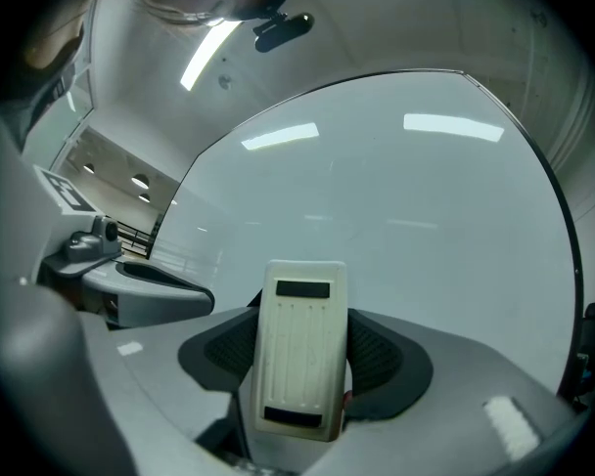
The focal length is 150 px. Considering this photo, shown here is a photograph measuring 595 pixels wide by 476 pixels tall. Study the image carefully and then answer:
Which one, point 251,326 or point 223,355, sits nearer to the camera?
point 223,355

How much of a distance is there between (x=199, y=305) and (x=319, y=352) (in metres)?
0.106

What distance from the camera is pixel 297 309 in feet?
0.261

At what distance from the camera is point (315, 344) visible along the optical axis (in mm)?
68

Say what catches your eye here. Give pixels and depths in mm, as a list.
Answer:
- eraser (299, 346): 72 mm

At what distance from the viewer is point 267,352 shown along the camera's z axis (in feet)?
0.240

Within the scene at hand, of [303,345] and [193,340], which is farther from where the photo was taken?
[303,345]

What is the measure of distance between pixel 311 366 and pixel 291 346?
16 mm

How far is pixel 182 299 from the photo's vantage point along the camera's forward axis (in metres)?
0.097

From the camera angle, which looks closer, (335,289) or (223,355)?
(223,355)

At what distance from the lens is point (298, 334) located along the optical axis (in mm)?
73

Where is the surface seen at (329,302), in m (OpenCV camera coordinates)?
(0.018, 0.037, 0.079)

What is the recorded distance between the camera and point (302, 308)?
79mm

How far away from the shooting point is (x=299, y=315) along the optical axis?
0.077m

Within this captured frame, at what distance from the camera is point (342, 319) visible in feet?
0.241

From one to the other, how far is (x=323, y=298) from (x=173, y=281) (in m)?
0.139

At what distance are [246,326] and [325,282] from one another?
0.053 m

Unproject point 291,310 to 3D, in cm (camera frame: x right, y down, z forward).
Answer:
(-0.4, 4.2, 8.0)
